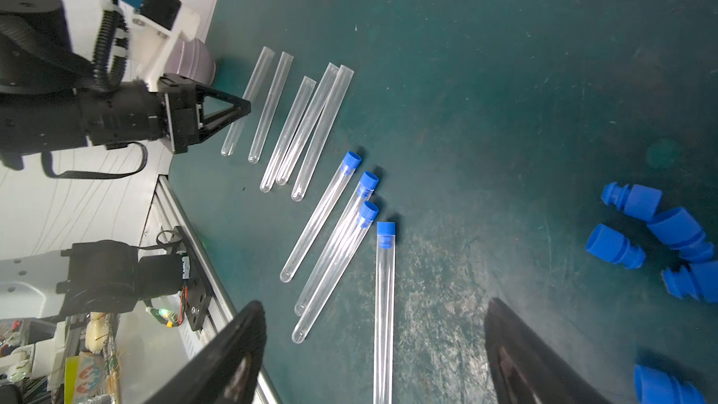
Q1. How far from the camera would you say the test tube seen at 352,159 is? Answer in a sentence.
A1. The range from the camera to the test tube seen at 352,159 is 25.9 centimetres.

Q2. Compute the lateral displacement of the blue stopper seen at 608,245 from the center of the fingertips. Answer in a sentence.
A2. The lateral move that lines the hand up with the blue stopper seen at 608,245 is 12.1 centimetres right.

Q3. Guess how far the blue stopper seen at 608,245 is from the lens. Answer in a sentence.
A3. The image puts the blue stopper seen at 608,245 at a depth of 13.6 centimetres.

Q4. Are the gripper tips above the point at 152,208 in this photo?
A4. No.

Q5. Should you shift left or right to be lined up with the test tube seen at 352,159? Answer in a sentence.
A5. The side of the gripper that the test tube seen at 352,159 is on is the left.

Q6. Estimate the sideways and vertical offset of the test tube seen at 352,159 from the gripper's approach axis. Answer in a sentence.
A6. To line the gripper up with the test tube seen at 352,159 in its own frame, it should move 1.9 centimetres left and 2.4 centimetres down.

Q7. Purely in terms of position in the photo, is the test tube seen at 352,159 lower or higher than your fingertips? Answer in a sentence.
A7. The test tube seen at 352,159 is higher in the photo.

